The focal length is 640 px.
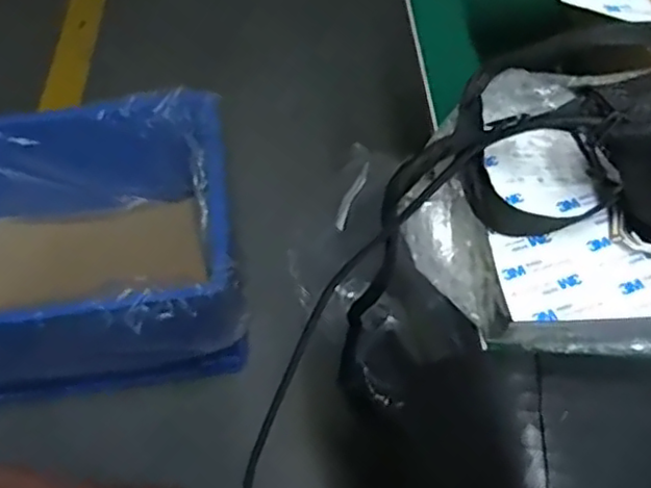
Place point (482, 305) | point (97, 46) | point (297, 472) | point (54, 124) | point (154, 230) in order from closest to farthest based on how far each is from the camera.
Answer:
point (482, 305), point (297, 472), point (54, 124), point (154, 230), point (97, 46)

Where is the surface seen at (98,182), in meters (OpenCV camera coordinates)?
(-0.461, -0.125, 1.294)

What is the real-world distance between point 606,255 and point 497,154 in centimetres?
8.2

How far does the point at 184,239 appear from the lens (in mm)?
1376

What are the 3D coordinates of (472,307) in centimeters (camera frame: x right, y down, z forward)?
(8.2, 3.6, 36.3)

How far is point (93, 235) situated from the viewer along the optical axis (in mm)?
1340

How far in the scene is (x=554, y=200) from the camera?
360mm

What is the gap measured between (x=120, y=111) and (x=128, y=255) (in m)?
0.324

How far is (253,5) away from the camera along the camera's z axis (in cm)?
209.6

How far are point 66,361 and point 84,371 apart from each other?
70 millimetres

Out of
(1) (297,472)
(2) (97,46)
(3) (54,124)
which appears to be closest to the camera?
(1) (297,472)

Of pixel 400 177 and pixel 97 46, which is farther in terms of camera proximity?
pixel 97 46

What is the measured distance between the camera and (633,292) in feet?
1.076

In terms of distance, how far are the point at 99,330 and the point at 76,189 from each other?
0.466m

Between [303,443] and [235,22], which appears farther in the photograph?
[235,22]

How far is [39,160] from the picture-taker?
122.9cm

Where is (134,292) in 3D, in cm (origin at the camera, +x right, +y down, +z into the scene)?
(-27.7, 7.1, 92.7)

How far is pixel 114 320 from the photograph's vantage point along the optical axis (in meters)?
0.915

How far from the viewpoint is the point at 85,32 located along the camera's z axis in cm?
188.6

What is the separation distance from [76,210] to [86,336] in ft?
1.506

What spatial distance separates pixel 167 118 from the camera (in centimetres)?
117.2

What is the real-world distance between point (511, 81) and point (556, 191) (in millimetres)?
77

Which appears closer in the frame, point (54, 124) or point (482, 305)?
point (482, 305)
